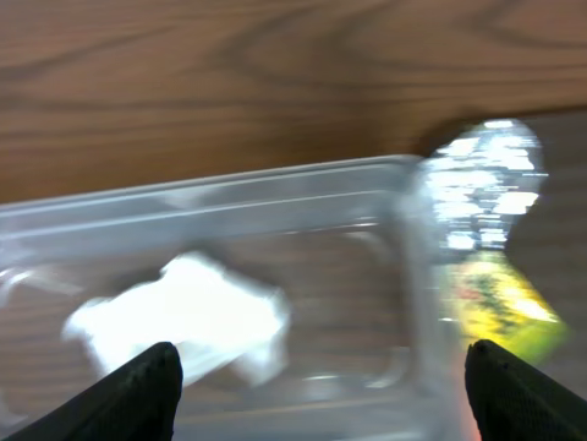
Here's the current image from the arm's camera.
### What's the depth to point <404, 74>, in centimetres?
Approx. 29.1 cm

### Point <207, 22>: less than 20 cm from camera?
No

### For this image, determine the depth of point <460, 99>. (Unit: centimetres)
Approx. 28.0 cm

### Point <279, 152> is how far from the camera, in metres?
Approx. 0.294 m

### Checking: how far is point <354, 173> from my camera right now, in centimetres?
Approx. 18.1 cm

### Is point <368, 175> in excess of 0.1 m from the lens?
Yes

